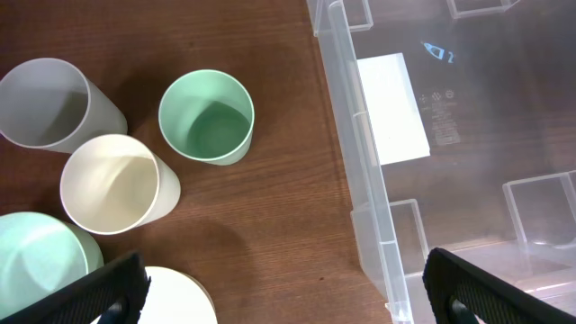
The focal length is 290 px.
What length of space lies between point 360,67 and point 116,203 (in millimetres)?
293

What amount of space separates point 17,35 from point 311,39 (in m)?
0.342

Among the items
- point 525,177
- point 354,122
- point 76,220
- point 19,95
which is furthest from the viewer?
point 525,177

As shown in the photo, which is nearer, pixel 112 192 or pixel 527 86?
pixel 112 192

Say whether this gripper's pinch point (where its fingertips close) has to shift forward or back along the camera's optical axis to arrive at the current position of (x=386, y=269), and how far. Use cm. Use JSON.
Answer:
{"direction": "forward", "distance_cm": 8.0}

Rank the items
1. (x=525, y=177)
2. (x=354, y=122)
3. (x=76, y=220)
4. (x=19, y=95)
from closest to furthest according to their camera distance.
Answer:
(x=354, y=122), (x=76, y=220), (x=19, y=95), (x=525, y=177)

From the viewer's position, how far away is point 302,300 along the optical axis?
0.292 meters

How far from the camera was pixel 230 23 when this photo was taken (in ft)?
1.134

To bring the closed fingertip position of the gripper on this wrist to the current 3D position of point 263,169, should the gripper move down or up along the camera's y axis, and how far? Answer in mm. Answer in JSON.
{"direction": "up", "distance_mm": 27}

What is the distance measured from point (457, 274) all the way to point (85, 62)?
1.328 feet

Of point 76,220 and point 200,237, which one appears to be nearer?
point 76,220

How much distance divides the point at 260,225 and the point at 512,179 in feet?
0.920

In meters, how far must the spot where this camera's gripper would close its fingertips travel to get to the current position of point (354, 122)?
0.121

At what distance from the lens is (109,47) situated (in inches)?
13.24

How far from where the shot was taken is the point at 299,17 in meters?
0.349

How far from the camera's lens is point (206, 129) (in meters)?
0.314

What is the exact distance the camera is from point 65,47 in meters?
0.335

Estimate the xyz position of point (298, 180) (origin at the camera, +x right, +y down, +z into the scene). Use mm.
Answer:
(10, 19, 313)

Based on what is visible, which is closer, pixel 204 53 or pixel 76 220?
pixel 76 220

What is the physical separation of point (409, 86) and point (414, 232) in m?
0.162

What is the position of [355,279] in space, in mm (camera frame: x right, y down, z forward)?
(67, 118, 296)

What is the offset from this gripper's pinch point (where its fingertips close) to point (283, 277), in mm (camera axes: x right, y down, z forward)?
(-4, 82, 200)

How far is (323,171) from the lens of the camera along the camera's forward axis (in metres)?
0.316

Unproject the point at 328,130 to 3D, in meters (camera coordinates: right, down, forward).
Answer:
(0.044, -0.035, 0.324)

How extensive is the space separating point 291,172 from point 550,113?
1.010ft

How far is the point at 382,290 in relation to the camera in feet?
0.617

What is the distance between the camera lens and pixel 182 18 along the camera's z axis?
34.5 cm
